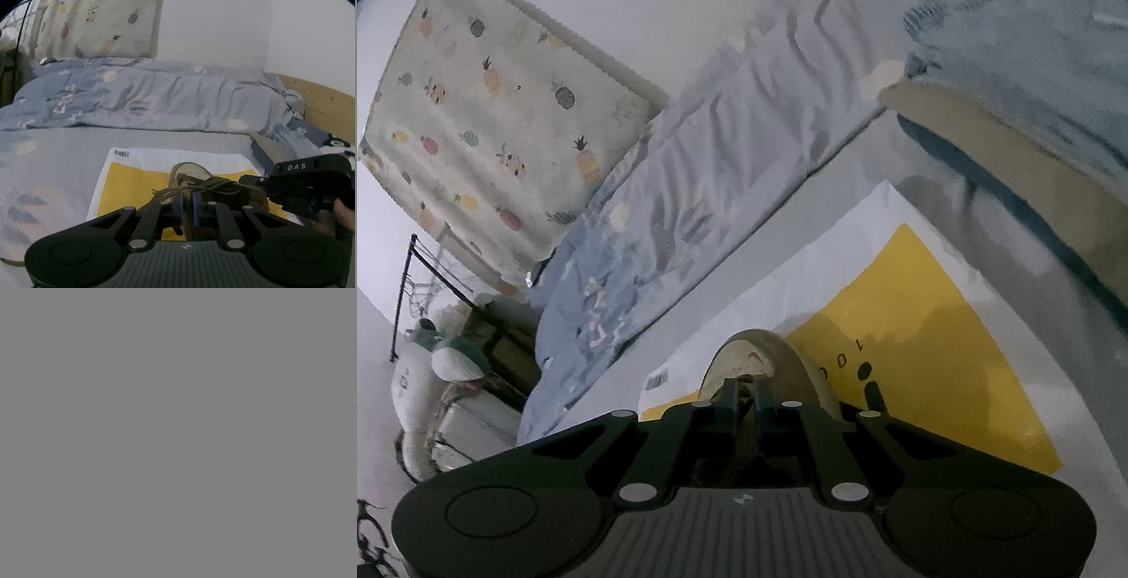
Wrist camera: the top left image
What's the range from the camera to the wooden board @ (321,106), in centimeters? 75.7 cm
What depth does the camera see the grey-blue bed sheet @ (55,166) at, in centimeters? 27.8 cm
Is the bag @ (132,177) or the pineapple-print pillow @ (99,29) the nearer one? The bag
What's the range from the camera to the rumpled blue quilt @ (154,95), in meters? 0.731 m
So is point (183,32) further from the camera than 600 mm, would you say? Yes
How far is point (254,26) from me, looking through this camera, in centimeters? 108.3 cm
